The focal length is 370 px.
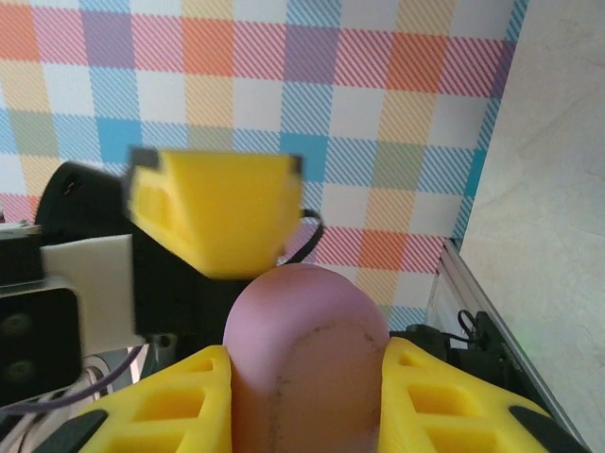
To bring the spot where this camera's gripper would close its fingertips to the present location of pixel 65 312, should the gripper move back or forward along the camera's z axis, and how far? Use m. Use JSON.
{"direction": "forward", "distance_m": 0.043}

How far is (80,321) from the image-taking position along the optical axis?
0.140 m

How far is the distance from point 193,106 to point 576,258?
23.89 inches

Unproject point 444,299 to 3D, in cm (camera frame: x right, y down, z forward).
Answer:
(27.3, 13.4, 69.0)

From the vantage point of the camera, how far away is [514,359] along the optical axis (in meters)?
0.435

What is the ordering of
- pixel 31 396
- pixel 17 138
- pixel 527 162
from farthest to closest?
1. pixel 17 138
2. pixel 527 162
3. pixel 31 396

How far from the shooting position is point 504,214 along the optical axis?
0.505 meters

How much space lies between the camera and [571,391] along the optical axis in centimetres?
34.8

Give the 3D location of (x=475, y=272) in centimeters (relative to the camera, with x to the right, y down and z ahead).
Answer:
(27.8, 7.0, 58.1)

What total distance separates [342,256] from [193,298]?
0.615m

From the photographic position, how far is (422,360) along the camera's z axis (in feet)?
0.265

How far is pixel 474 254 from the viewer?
591 millimetres

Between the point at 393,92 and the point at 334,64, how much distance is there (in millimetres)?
111

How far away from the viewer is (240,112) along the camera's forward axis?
66.3 cm

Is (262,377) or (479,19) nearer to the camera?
(262,377)

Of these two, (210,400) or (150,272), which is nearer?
(210,400)

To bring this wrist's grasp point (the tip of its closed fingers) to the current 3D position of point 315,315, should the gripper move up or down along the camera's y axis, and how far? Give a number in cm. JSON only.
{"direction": "up", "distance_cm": 1.8}

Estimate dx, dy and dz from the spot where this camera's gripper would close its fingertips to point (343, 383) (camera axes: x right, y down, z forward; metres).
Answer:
(0.008, -0.003, -0.017)

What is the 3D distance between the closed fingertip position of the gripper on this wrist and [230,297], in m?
0.074

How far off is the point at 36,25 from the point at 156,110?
9.40 inches

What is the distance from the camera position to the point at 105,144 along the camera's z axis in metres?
0.710

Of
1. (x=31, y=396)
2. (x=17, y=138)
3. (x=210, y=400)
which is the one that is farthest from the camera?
(x=17, y=138)

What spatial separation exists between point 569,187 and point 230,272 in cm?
41.5

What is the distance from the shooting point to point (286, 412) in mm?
74

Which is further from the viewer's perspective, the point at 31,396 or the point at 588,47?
the point at 588,47

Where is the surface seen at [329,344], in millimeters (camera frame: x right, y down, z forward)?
(6, 23, 73)

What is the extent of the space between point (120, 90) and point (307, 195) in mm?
391
